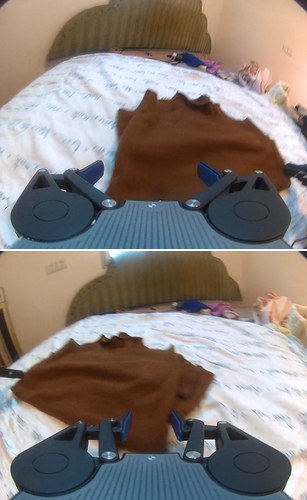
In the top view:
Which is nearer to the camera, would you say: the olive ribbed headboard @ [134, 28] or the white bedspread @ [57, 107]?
the white bedspread
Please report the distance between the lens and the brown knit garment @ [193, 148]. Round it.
It's about 0.25 meters away.
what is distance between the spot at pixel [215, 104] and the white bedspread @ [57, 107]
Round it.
Straight line: 0.39 meters.
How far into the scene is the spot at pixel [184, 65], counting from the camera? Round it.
Somewhere near 0.89 meters.
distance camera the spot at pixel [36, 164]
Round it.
Close to 0.14 meters.
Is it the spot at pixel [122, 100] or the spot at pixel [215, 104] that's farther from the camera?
The spot at pixel [215, 104] is deeper.
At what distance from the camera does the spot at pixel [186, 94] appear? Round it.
0.41 meters, roughly.
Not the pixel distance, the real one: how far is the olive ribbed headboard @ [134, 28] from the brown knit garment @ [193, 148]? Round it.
That's roughly 0.98 meters.
